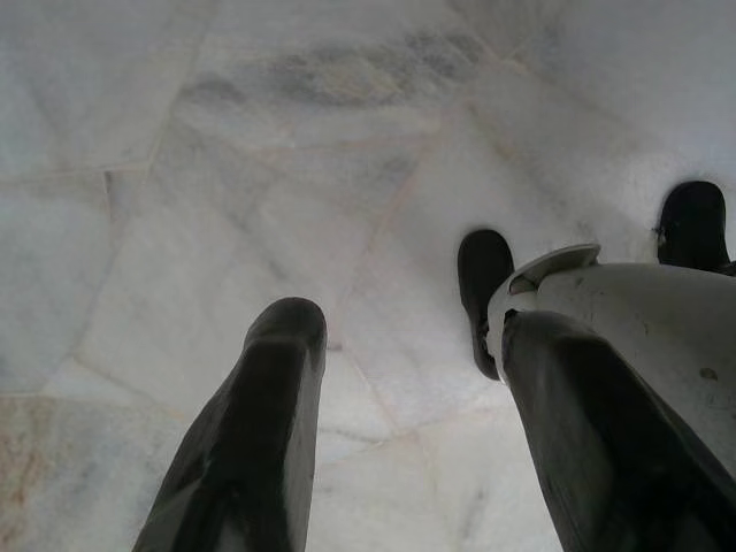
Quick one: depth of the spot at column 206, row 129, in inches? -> 25.5 in.
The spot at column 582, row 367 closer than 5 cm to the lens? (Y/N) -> N.
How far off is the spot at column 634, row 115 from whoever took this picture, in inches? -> 23.3 in.
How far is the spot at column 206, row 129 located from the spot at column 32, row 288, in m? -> 0.372 m.
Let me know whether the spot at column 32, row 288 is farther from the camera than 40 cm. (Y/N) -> Y.
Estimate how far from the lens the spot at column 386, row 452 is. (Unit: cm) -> 69.0 cm.
